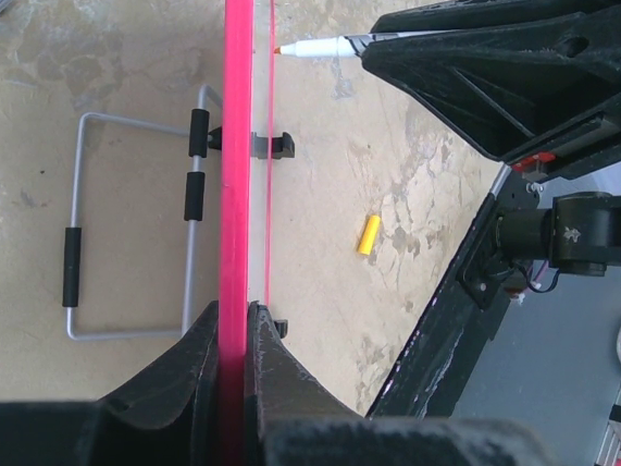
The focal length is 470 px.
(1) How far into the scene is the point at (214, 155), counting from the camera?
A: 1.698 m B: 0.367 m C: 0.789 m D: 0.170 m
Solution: B
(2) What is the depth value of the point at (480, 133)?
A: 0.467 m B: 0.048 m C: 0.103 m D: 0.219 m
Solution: D
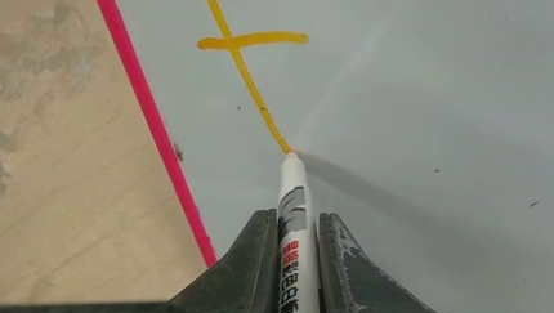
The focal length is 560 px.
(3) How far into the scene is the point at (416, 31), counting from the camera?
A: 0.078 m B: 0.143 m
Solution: B
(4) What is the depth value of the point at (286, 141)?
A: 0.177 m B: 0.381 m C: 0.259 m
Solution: A
